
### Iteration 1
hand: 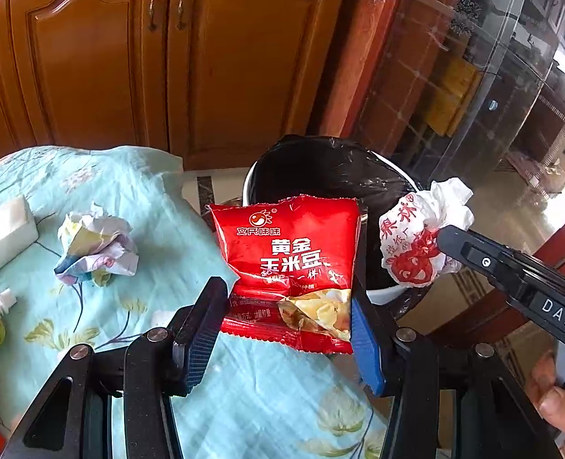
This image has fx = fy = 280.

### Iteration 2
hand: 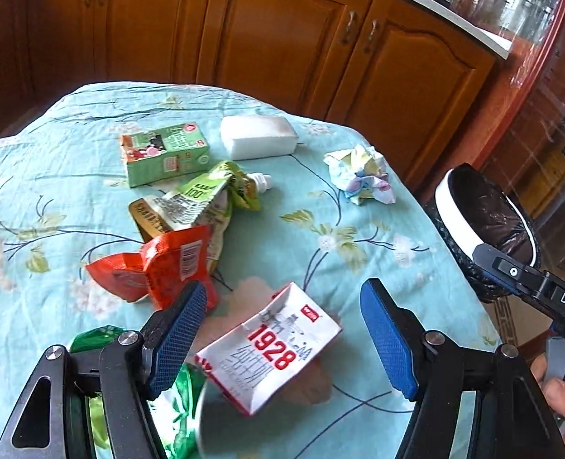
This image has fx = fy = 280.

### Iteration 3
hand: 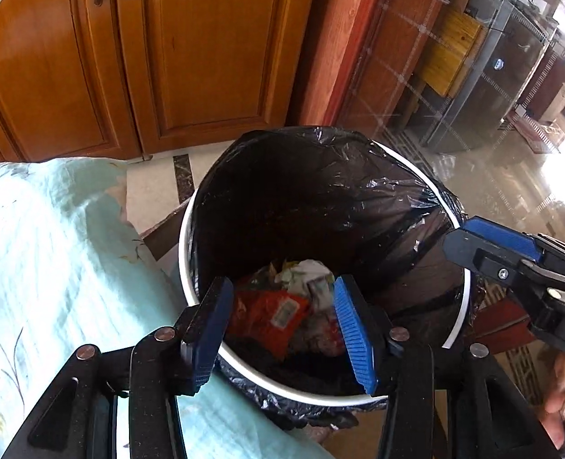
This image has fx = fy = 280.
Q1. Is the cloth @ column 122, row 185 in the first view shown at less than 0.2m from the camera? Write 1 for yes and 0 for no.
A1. 0

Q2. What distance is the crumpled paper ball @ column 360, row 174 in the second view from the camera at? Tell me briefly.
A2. About 0.264m.

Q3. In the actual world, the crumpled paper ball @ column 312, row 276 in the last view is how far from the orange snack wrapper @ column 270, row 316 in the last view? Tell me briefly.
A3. About 0.057m apart.

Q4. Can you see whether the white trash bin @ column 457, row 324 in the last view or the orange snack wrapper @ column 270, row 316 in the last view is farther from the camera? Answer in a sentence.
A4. The orange snack wrapper sits farther back.

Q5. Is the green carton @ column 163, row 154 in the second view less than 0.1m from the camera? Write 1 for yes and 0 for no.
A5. 0

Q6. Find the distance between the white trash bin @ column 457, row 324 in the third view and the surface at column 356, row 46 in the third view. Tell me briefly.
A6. 0.576m

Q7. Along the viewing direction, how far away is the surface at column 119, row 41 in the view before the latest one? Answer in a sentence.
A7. That's 0.682m.

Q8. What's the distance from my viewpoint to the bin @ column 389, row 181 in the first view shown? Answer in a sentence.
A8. The bin @ column 389, row 181 in the first view shown sits about 0.324m away.

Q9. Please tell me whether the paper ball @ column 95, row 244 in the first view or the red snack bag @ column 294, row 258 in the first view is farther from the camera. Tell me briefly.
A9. the paper ball

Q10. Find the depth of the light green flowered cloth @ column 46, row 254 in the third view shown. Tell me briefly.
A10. Approximately 0.155m.

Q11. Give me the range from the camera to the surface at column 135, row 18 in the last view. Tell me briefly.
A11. 0.397m from the camera.

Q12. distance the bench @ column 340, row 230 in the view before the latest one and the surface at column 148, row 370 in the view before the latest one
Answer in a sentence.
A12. I'd say 0.224m.

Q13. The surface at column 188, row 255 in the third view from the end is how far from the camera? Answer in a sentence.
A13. The camera is 0.226m from the surface at column 188, row 255 in the third view from the end.

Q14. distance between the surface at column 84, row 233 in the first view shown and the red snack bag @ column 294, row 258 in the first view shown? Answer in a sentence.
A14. My estimate is 0.159m.

